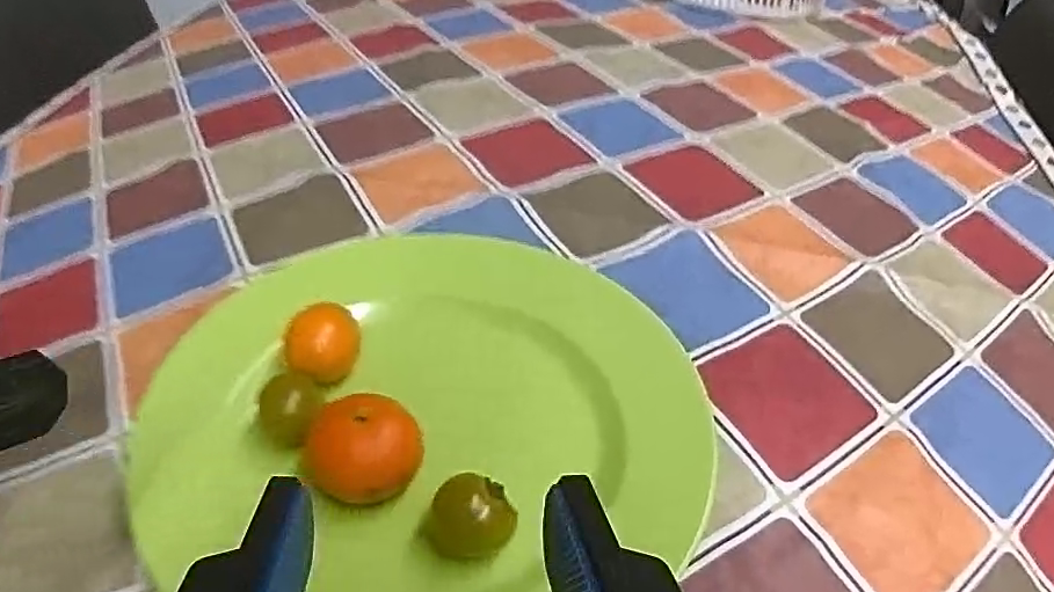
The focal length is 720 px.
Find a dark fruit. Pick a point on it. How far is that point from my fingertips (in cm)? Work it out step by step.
Where the fingertips would meet: at (434, 499), depth ≈ 12.9 cm
Dark fruit: at (291, 395), depth ≈ 26.0 cm
Ahead = object depth - fingertip depth = 26.0 - 12.9 = 13.1 cm
Right of the fingertips ≈ -5.2 cm
Down from the fingertips ≈ -0.2 cm
Total distance = √(ahead² + right² + down²) = √(13.1² + (-5.2)² + (-0.2)²) = 14.1 cm
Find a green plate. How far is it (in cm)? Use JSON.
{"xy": [530, 370], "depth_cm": 29.3}
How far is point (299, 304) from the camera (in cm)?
31.6
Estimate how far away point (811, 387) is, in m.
0.28
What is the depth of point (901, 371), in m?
0.28
